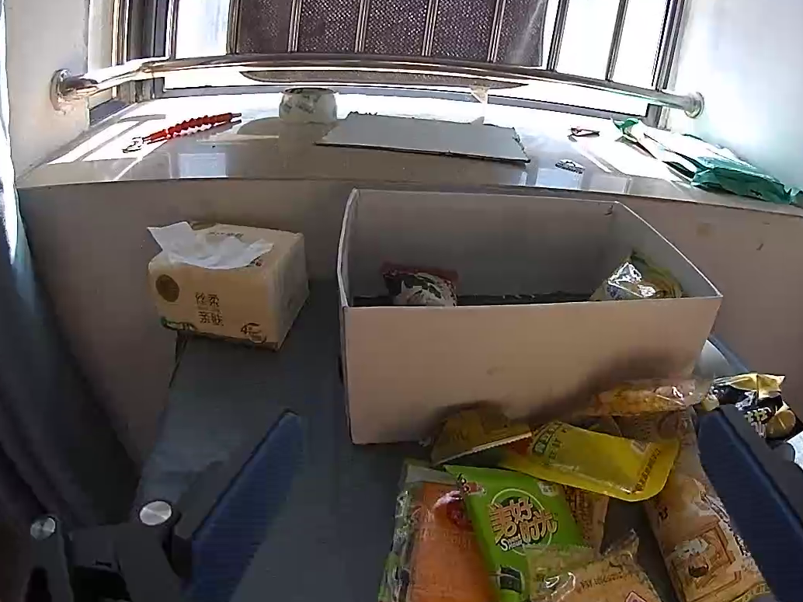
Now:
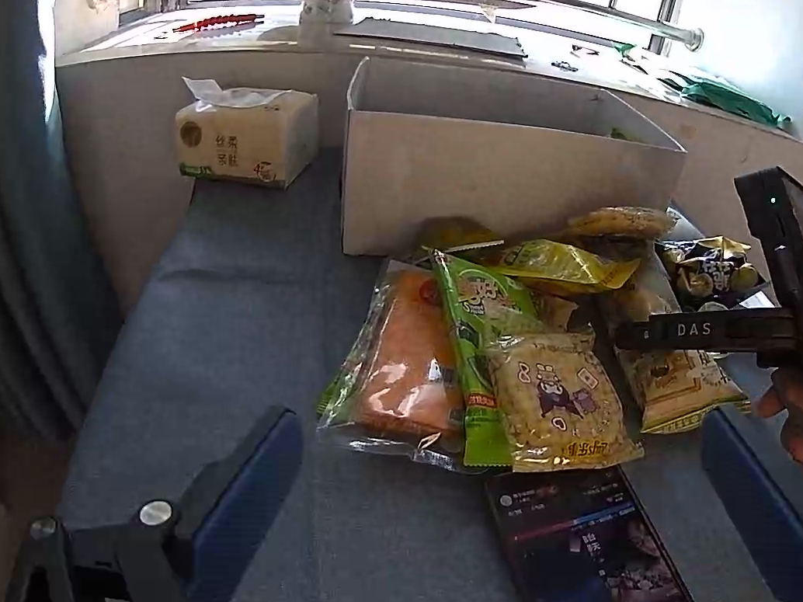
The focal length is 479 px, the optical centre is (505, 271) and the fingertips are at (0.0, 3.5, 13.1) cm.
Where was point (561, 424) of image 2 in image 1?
out of view
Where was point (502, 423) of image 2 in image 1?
out of view
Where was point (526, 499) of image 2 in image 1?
out of view
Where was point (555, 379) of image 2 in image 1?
out of view
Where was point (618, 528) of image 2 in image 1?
out of view
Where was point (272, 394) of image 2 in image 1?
out of view
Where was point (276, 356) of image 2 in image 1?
[299, 589]
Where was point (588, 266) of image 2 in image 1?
[625, 461]
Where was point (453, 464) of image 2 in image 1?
out of view
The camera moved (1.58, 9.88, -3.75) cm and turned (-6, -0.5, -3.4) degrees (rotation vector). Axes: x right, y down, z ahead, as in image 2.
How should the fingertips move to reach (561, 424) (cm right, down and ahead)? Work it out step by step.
In image 1: out of view, so can't triangulate
Depth by eye ~ 22.2 cm
Right of the camera ~ 2.7 cm
Down from the camera ~ 7.4 cm
From the fingertips = (right, down, depth) - fingertips = (2.7, 7.4, 22.2) - (0.0, 3.5, 13.1) = (2.7, 3.9, 9.1) cm
Between the fingers? no
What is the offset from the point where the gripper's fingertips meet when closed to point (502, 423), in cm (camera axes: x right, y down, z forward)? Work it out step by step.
In image 1: out of view, so can't triangulate
Depth by eye ~ 22.0 cm
Right of the camera ~ -0.2 cm
Down from the camera ~ 7.3 cm
From the fingertips = (right, down, depth) - fingertips = (-0.2, 7.3, 22.0) - (0.0, 3.5, 13.1) = (-0.2, 3.8, 8.9) cm
Between the fingers? no
